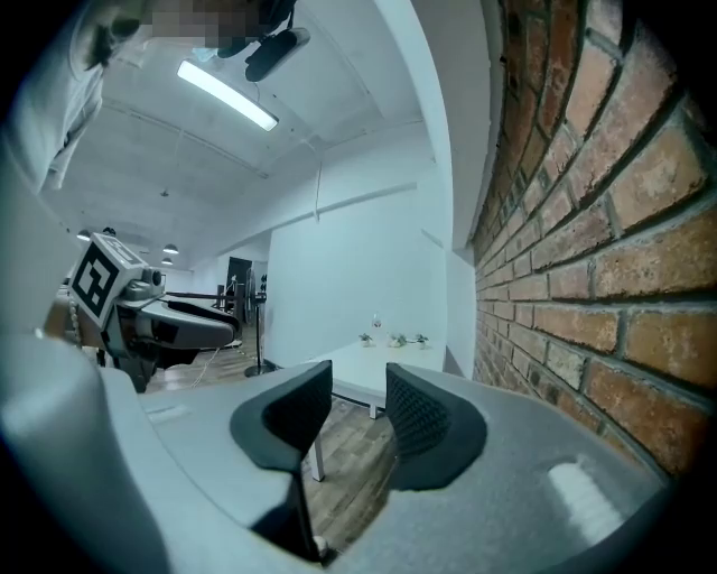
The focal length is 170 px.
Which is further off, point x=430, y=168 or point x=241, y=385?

It would be point x=430, y=168.

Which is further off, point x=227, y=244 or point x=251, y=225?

It would be point x=227, y=244.

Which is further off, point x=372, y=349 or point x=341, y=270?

It would be point x=341, y=270.

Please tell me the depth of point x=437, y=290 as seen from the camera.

Roughly 109.8 cm.

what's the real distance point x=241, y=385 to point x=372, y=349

Roughly 99.3 cm.

